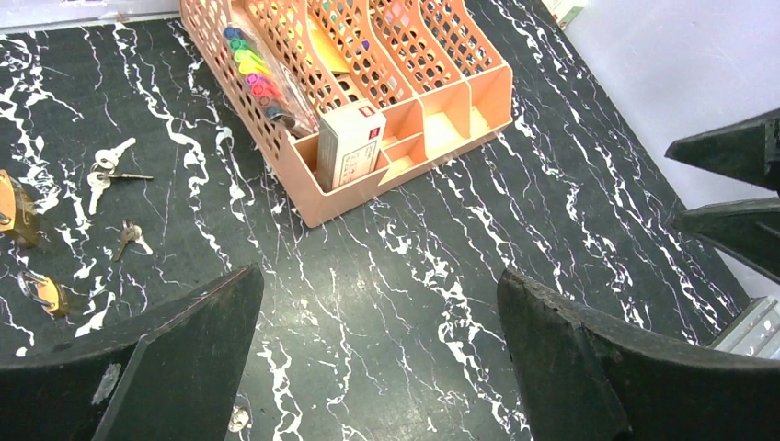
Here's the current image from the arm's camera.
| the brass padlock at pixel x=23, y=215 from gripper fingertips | 36.6 centimetres |
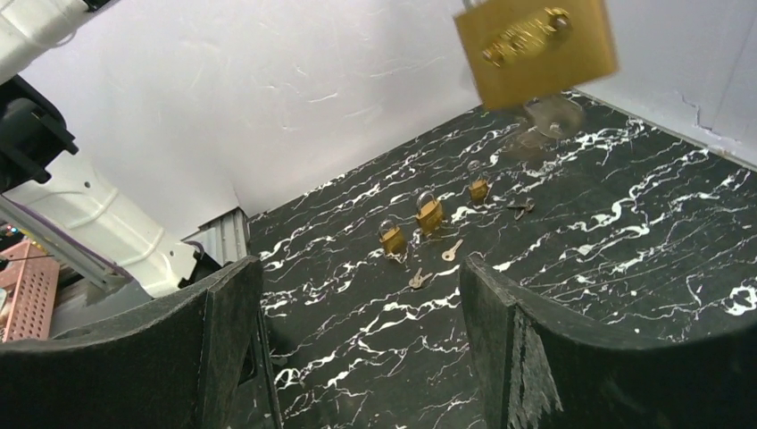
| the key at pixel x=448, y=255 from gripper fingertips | 44.2 centimetres |
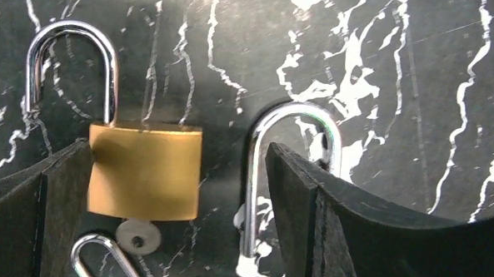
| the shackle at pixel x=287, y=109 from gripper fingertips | 5.6 centimetres |
